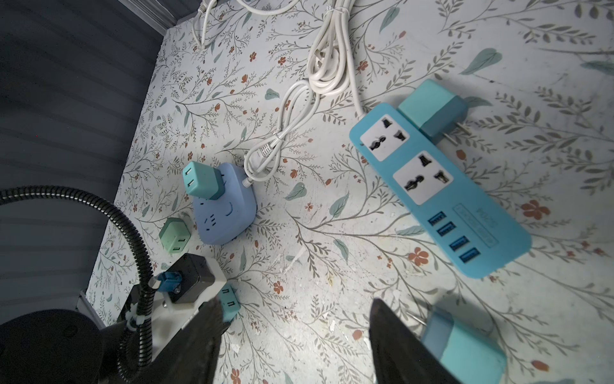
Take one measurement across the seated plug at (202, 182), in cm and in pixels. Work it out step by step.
Actual size ≈ 4.3 cm
Opposite edges: (199, 197), (207, 165)
Size in the image = √((207 - 199)² + (197 - 165)²) = 33 px
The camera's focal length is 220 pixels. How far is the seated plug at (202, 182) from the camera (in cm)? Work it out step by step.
Depth = focal length · actual size / size in the image = 220 · 4.3 / 33 = 28.7 cm
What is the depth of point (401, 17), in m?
0.256
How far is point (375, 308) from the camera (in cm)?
9.2
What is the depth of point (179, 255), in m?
0.385
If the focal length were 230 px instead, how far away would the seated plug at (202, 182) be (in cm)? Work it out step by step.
Depth = focal length · actual size / size in the image = 230 · 4.3 / 33 = 30.0 cm
